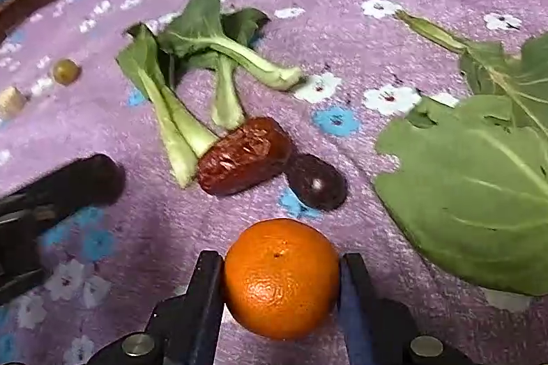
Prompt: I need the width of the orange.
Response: approximately 3.1 cm

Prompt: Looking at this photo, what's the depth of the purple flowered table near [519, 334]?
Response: approximately 11.1 cm

